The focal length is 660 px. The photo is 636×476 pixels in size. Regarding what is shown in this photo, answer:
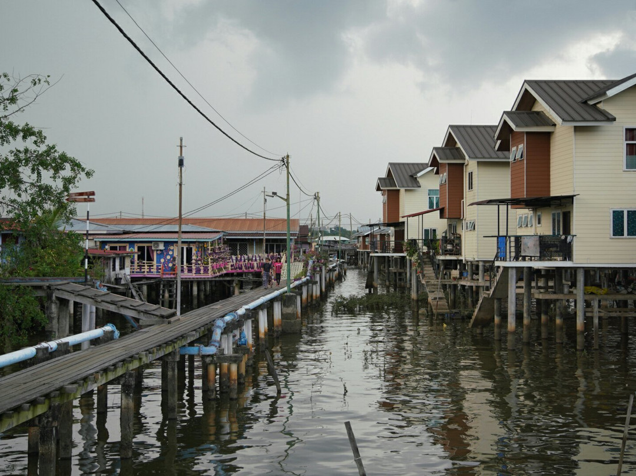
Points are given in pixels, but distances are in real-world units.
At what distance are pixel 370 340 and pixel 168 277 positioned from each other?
27.1 metres

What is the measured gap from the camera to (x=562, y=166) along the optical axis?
81.6 feet

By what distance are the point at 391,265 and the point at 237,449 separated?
51.0 m

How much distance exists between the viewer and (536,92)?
2575 centimetres

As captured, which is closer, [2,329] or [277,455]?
[277,455]

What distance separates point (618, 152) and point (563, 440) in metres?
13.5

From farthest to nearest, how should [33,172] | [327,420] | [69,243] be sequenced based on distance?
[69,243]
[33,172]
[327,420]

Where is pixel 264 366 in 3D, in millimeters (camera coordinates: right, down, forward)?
(-1895, 4555, 23641)

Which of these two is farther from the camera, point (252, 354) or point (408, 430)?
point (252, 354)

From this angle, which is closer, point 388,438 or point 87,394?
point 388,438

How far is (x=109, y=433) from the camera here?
15281mm

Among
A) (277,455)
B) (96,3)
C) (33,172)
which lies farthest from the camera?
(33,172)

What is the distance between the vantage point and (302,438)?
14.8 meters

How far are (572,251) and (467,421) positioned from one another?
34.5ft

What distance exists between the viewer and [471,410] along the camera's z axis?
16984mm

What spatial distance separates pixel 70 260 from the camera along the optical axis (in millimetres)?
35062

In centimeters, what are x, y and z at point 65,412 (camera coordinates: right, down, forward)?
(-487, 335, 1280)

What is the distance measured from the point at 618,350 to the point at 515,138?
924 cm

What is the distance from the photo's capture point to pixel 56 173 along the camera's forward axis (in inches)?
921

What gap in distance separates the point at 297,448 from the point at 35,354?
236 inches

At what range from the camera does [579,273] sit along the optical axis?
23953mm

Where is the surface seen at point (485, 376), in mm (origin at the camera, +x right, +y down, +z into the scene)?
(5339, 4401, 21188)

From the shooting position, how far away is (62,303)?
2373cm
